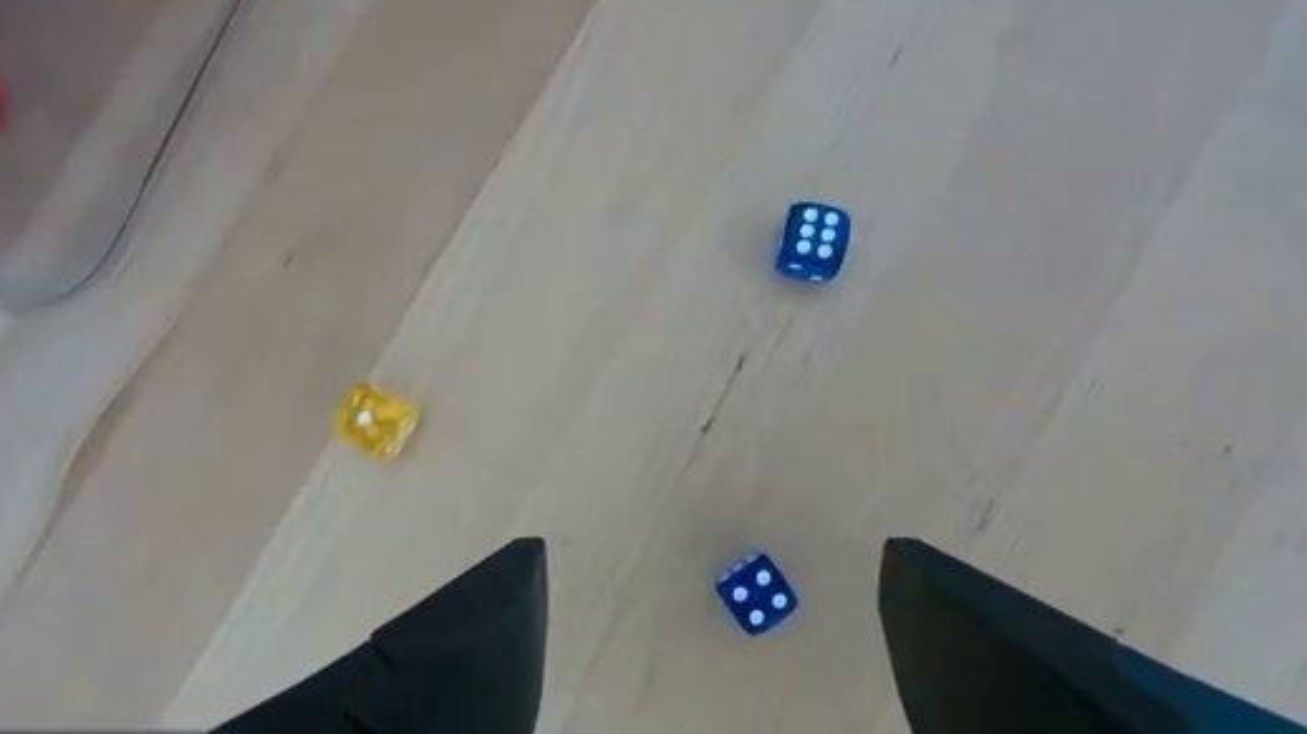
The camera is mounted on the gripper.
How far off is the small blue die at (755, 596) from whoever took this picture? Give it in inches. About 6.9 inches
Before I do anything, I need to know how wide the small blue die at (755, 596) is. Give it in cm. About 1.4 centimetres
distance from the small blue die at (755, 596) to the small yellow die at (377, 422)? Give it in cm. About 9.2 centimetres
